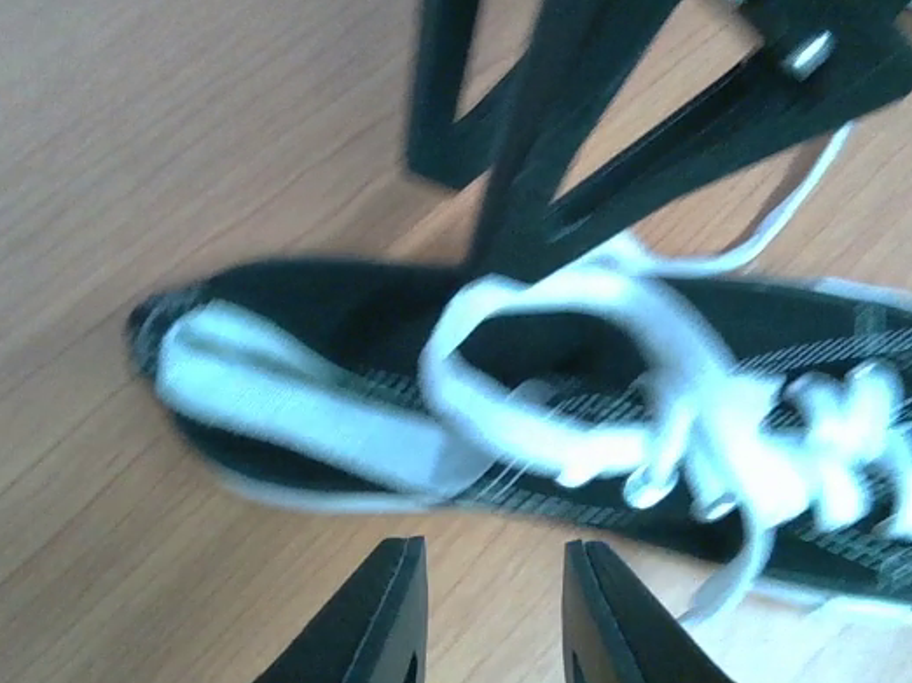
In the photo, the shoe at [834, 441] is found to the right of the gripper.
